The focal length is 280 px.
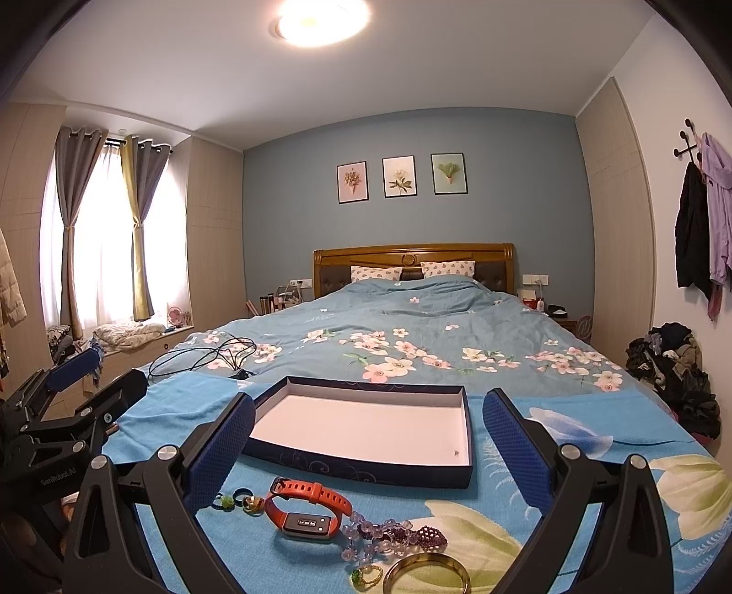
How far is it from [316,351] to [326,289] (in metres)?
1.83

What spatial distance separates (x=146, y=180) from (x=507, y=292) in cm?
348.4

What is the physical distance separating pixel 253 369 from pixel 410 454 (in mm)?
706

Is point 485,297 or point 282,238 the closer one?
point 485,297

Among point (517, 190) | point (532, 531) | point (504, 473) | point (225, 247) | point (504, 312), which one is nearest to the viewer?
point (532, 531)

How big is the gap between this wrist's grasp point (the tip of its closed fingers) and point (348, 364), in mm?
595

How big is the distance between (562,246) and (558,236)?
0.09 meters

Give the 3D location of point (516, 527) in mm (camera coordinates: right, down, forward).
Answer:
(129, 183, 167)

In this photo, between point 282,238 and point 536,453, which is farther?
point 282,238

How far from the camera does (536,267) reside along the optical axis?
212.0 centimetres

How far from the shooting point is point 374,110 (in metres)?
2.16

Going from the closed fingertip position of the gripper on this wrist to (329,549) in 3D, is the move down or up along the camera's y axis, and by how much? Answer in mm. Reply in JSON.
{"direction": "down", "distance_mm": 155}

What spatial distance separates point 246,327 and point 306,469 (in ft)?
3.86

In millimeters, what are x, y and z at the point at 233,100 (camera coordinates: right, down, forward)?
(-1128, -1818, 1636)

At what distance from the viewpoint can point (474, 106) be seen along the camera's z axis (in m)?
1.96

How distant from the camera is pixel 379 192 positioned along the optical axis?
7.865 ft

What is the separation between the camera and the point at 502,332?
1.09 m

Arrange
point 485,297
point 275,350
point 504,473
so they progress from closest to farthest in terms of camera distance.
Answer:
point 504,473 → point 275,350 → point 485,297

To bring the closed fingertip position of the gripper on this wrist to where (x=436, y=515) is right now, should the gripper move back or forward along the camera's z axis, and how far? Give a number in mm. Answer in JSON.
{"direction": "forward", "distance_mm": 73}

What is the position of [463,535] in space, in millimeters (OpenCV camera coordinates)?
(80, 184, 173)

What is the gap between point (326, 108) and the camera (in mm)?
2073

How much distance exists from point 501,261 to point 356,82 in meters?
1.92

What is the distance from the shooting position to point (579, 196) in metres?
1.85

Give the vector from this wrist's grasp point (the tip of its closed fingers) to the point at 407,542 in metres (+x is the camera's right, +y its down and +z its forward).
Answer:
(0.031, 0.147, 0.043)

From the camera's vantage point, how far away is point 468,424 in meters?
0.31

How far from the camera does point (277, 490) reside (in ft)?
0.58
